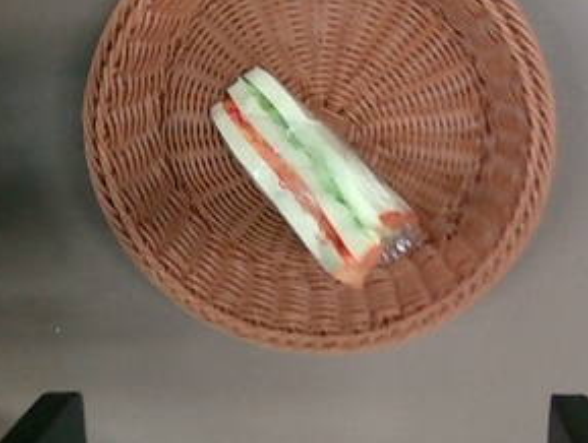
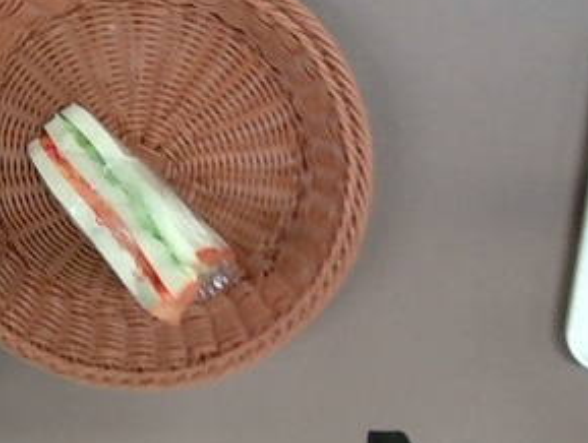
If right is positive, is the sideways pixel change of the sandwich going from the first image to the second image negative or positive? Negative
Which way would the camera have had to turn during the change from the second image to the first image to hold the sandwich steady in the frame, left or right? Right
